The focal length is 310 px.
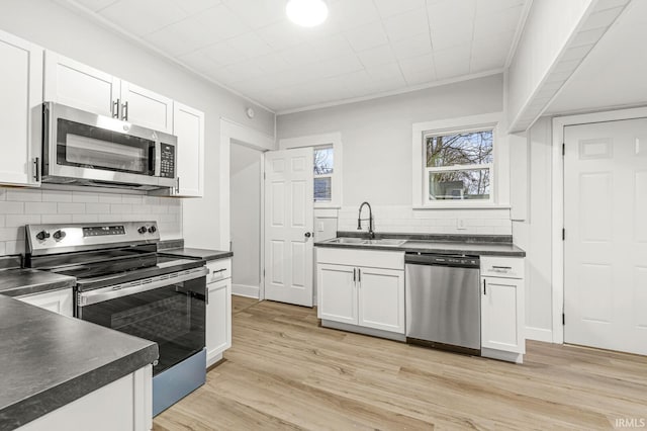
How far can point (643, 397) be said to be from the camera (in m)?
2.05

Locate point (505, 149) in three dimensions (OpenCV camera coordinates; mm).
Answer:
(1855, -673, 3129)

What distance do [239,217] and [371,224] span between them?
2049mm

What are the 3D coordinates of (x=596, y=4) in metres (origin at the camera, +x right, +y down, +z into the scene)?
(1.06, -0.82, 1.19)

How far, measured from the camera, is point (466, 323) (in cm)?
264

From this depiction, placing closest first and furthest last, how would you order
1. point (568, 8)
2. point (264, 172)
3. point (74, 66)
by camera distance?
point (568, 8) < point (74, 66) < point (264, 172)

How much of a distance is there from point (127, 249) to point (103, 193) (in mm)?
445

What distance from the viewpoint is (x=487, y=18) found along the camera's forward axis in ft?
7.57

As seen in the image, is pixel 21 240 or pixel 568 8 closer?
pixel 568 8

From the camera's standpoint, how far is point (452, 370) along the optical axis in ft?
7.88

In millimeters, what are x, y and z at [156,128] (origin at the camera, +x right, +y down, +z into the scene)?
(-1225, -633, 2254)

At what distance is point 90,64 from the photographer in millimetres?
2229

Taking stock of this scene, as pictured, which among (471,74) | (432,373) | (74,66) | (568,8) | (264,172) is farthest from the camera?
(264,172)

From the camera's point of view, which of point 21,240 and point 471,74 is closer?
point 21,240

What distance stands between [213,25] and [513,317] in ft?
10.9

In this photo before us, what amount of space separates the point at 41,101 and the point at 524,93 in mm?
3166

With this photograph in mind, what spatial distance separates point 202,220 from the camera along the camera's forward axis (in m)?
3.11

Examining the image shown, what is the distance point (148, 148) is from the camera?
2.14m

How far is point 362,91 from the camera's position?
3631mm

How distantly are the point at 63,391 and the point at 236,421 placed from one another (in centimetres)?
160

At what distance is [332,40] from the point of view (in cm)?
260

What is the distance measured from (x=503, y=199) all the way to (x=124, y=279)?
10.8 ft

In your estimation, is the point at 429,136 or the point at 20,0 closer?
the point at 20,0
